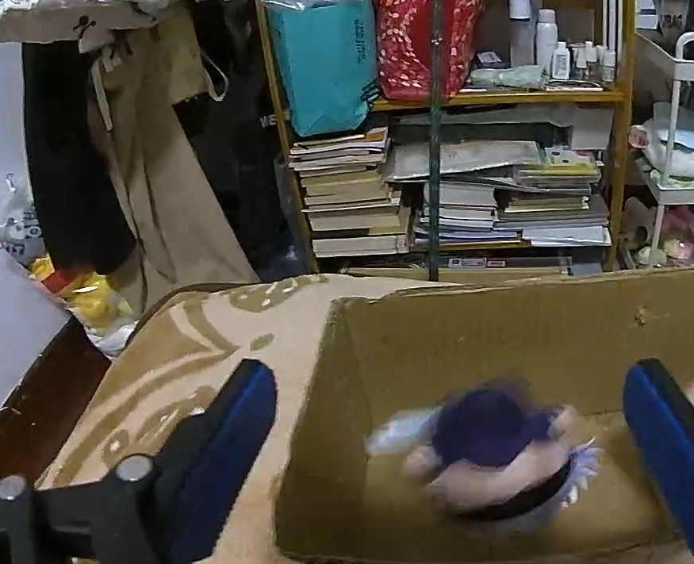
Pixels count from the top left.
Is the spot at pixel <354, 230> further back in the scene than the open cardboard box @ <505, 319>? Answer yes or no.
Yes.

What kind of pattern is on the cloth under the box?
It has tan, curving, leaf-like shapes on a lighter peach background.

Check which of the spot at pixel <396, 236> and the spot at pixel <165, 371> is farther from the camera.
The spot at pixel <396, 236>.

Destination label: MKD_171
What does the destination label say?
The destination label says MKD_171.

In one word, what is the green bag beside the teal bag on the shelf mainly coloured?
Red

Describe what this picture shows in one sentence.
A gripper with two blue-padded fingers is held over an open cardboard box with a blurry dark purple item in it, in a room with hanging clothes and a shelf of books and bottles.

